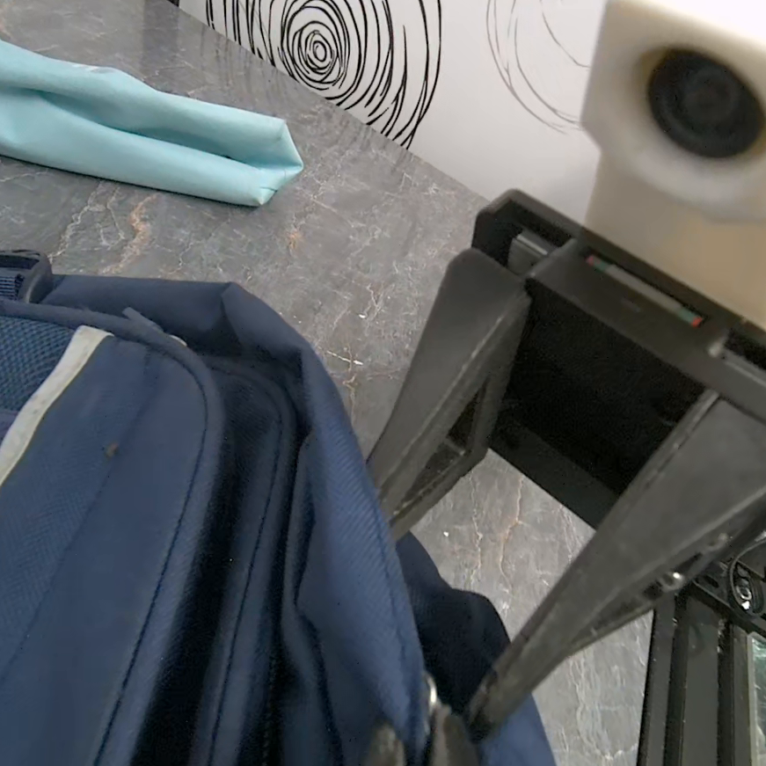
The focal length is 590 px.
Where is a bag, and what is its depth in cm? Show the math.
Location: (22, 104)
Endpoints: (60, 168), (92, 67)
Size in pixels = sqrt((92 - 60)**2 + (168 - 67)**2) = 106 px
Real size ~ 6.9 cm
Distance = focal length * real size / size in pixels = 590 * 6.9 / 106 = 38.4 cm
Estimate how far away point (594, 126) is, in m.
0.10
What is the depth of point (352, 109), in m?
0.73
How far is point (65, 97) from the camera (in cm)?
37.8
